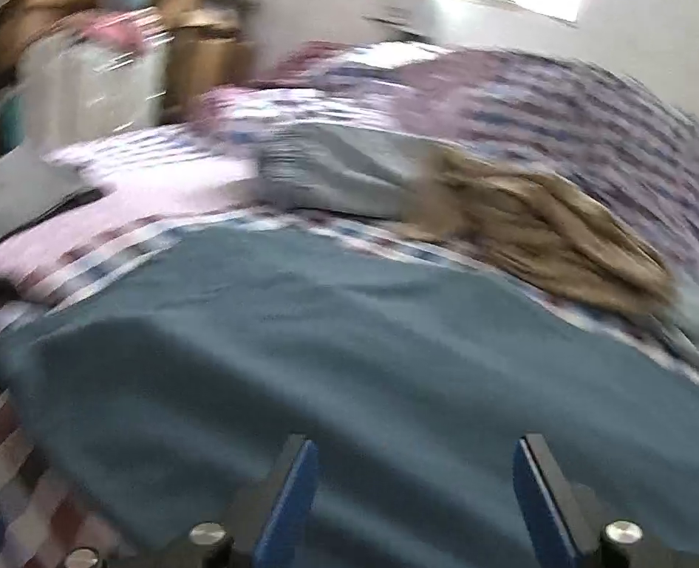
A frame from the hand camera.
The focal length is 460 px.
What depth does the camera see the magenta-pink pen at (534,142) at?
no magenta-pink pen in view
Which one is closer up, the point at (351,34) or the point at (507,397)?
the point at (507,397)
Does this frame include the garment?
yes
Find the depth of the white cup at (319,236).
no white cup in view
